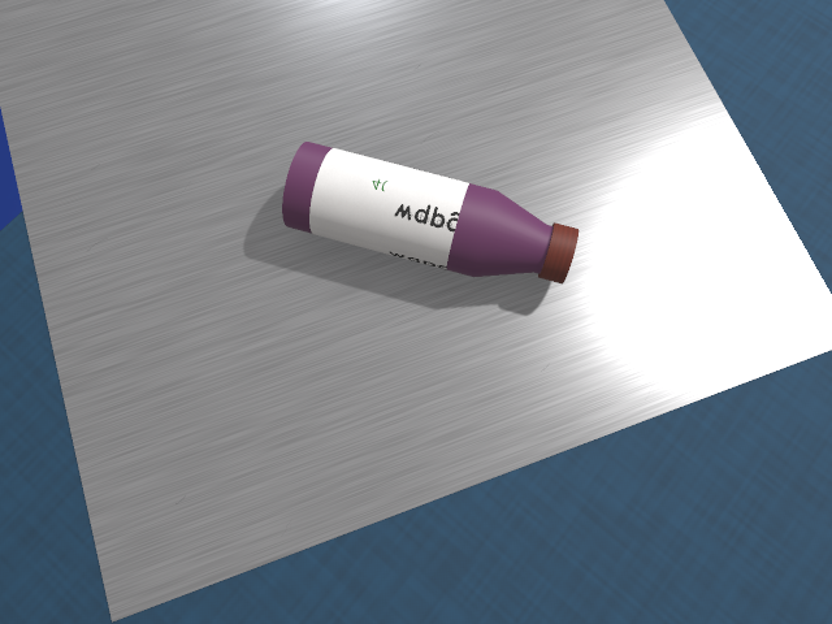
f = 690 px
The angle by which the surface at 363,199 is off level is 21 degrees.
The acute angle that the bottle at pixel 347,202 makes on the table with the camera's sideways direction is 16 degrees.
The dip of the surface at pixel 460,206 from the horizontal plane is 3 degrees.
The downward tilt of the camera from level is 73 degrees.
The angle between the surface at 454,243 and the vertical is 44 degrees.
